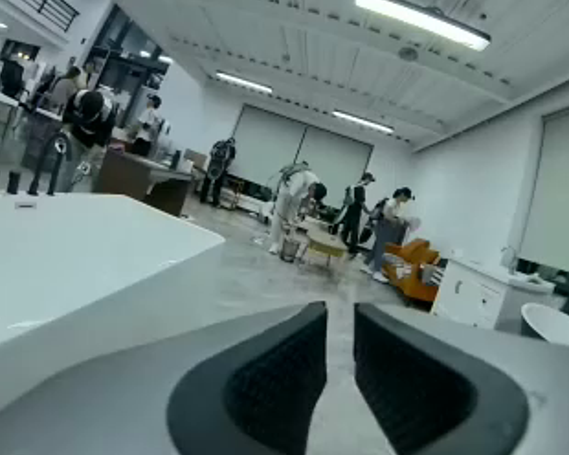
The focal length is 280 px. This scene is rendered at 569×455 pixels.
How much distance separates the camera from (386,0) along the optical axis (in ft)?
5.248

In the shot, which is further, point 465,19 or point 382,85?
point 382,85

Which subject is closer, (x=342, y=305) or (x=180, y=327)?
(x=180, y=327)

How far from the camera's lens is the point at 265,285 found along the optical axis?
108.42 inches

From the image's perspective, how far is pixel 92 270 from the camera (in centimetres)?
74.6

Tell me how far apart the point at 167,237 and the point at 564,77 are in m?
3.533

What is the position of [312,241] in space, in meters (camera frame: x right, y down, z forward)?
(0.344, 0.174, 3.432)

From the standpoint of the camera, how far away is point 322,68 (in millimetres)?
4016

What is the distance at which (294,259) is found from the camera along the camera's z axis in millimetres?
3924

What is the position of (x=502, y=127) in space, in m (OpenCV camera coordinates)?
(2.915, -1.258, 2.844)

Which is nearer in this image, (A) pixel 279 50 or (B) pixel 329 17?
(B) pixel 329 17

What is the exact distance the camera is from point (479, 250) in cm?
289.7

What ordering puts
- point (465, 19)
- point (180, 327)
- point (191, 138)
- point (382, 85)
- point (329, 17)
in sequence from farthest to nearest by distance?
point (191, 138) > point (382, 85) > point (329, 17) > point (465, 19) > point (180, 327)

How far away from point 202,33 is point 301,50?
1874 millimetres

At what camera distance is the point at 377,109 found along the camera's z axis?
4.423 metres

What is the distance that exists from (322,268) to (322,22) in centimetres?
322.1

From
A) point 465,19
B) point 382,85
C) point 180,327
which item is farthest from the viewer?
point 382,85

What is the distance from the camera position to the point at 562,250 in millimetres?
1813

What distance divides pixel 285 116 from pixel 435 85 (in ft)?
9.237

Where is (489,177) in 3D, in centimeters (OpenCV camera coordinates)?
(268.1, -57.6, 299.5)

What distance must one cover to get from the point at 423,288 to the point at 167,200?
3.004 metres

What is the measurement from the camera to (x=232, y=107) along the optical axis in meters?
5.079

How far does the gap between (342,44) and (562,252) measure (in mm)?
3533
